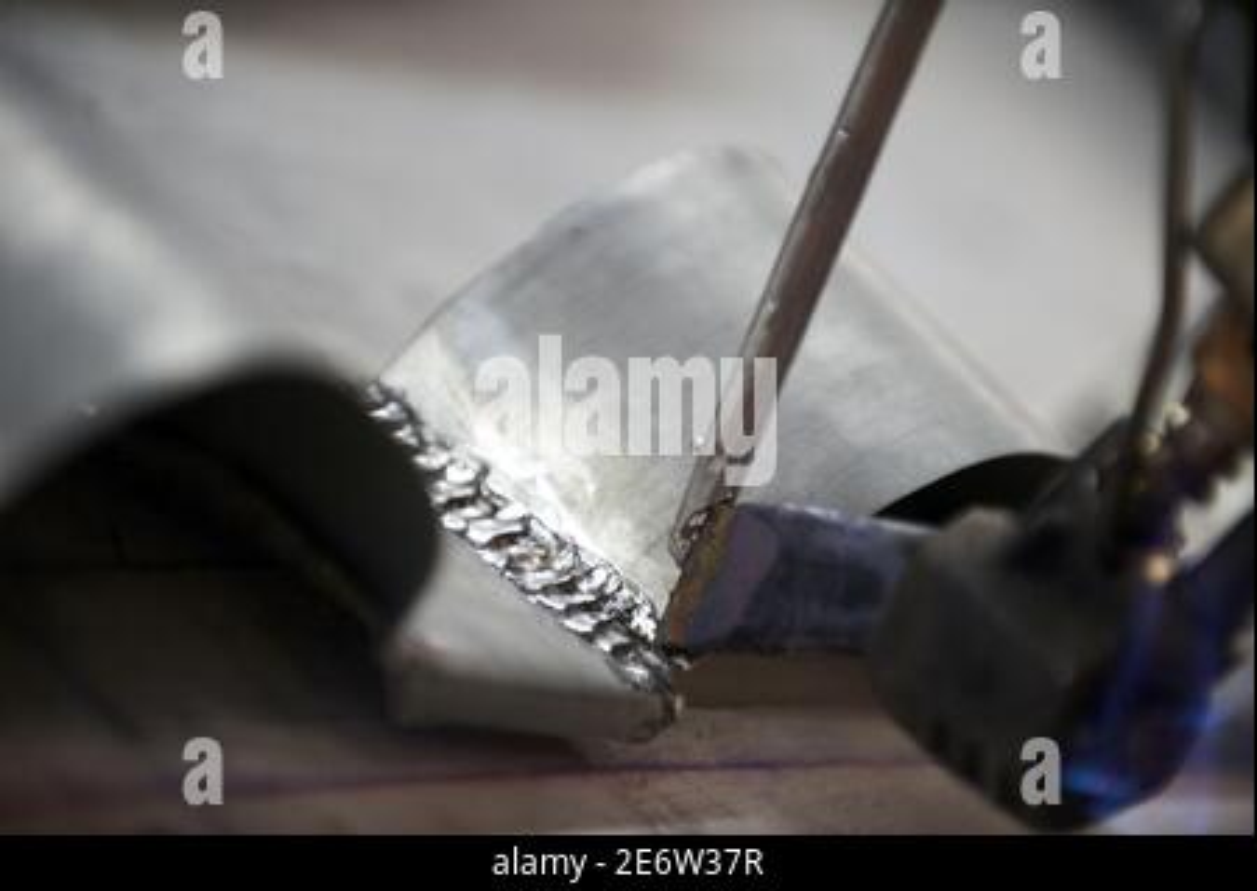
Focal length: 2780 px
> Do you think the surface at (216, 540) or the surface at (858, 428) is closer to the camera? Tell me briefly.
The closer one is the surface at (216, 540).
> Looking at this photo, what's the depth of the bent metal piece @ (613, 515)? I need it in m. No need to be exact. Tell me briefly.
The depth is 0.40m.
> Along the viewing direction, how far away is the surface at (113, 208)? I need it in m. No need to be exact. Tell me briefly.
Approximately 0.33m.
